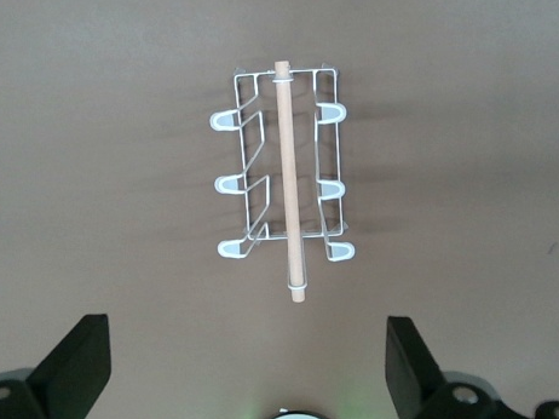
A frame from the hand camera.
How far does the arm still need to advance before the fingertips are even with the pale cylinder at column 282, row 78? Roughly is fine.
12 inches
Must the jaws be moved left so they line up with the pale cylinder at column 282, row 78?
no
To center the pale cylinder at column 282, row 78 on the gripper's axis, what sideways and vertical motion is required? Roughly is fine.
right by 1 inch, up by 5 inches
